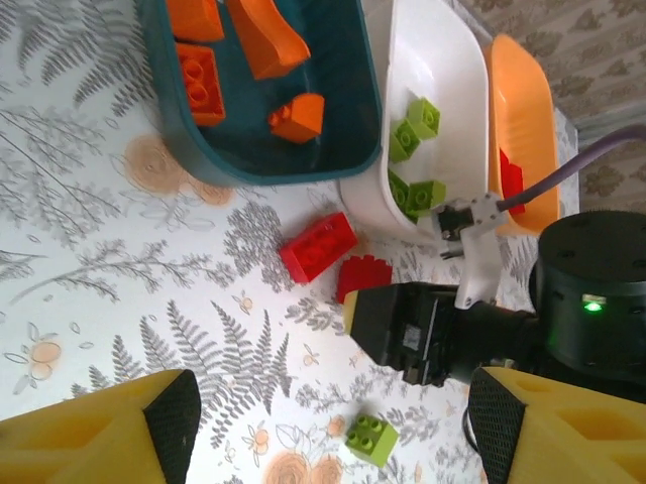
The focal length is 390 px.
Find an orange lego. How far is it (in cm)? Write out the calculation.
Location: (297, 121)
Endpoints: (271, 114), (322, 120)
Span in the image = √((322 - 271)² + (120 - 114)²) = 51 px
Real span ≈ 4.1 cm
Depth = focal length × real span / span in the image = 390 × 4.1 / 51 = 31.4 cm
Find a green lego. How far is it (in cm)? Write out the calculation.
Location: (373, 438)
Endpoints: (350, 428), (391, 449)
Span in the image = √((391 - 350)² + (449 - 428)²) = 46 px
Real span ≈ 3.9 cm
Depth = focal length × real span / span in the image = 390 × 3.9 / 46 = 33.1 cm
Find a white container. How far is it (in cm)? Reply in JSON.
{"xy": [427, 54], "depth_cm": 44.5}
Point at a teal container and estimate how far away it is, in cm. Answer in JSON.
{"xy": [234, 153], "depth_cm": 29.7}
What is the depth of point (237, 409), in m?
0.281
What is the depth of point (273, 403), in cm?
29.9
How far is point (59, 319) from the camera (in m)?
0.220
